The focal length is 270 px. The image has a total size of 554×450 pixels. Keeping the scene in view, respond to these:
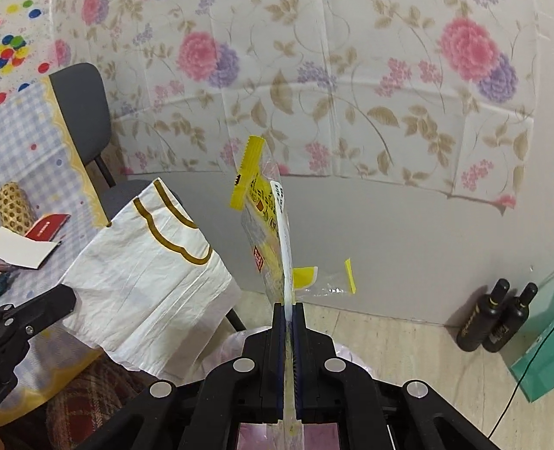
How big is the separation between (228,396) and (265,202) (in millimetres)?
113

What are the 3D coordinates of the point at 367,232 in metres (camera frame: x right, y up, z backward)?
(0.197, -0.014, -0.554)

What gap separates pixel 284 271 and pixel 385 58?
0.409 meters

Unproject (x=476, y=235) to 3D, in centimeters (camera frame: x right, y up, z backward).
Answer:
(41.7, -1.3, -44.5)

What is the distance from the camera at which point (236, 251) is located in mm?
751

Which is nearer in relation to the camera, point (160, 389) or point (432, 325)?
point (160, 389)

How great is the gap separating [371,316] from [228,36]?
2.563 feet

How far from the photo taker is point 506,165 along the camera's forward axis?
343mm

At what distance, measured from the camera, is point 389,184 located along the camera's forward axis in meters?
0.474

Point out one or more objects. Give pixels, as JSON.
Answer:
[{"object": "limp white napkin", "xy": [145, 276]}]

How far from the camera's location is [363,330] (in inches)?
26.40

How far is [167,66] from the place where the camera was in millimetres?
489

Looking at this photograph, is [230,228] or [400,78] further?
[230,228]

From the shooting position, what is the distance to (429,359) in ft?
1.819

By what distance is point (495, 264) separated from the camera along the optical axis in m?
0.454

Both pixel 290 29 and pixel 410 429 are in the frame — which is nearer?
pixel 410 429

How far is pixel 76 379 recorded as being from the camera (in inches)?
9.22

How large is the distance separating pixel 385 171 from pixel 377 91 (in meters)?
0.151
